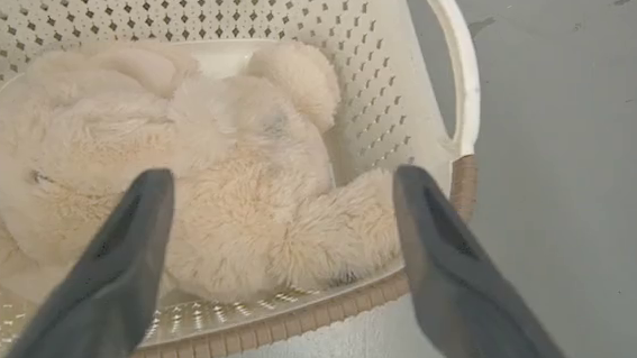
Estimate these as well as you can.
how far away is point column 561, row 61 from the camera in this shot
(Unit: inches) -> 19.4
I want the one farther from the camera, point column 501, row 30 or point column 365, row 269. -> point column 501, row 30
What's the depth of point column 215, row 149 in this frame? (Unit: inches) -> 10.8
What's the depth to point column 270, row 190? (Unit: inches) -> 11.7
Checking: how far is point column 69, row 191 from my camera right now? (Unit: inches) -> 11.0
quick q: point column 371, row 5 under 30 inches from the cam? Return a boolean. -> true
